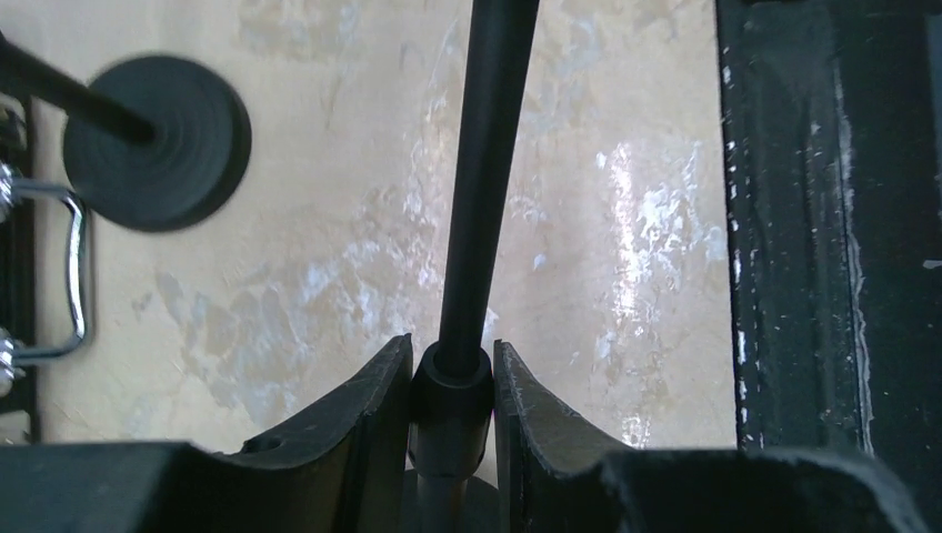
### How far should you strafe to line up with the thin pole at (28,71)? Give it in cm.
left: 18.4

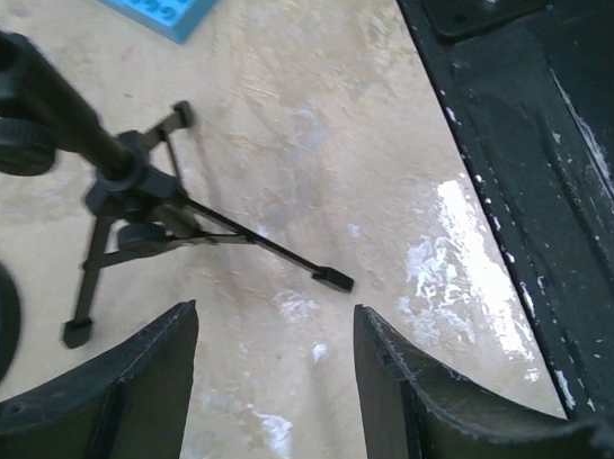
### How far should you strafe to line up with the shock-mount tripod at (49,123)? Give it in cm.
left: 6.7

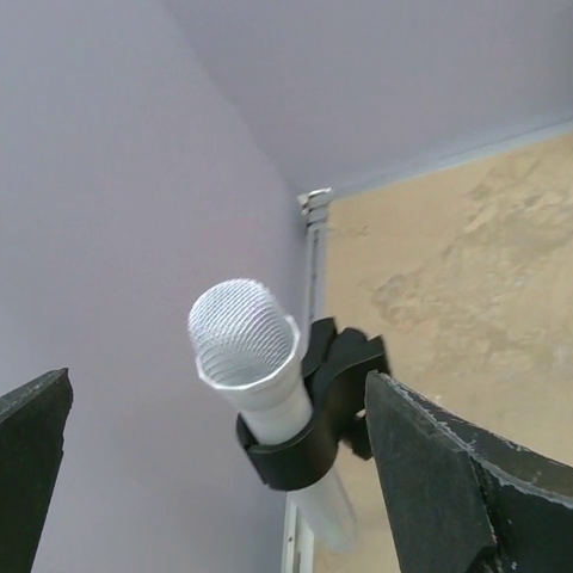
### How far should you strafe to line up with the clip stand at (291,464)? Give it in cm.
right: 3.2

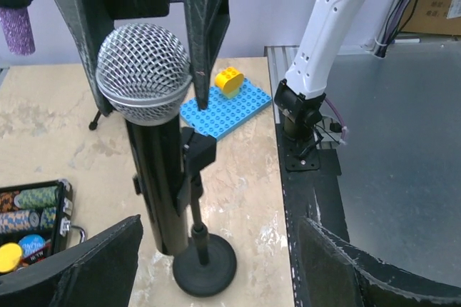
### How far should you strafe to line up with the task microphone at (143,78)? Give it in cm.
left: 3.8

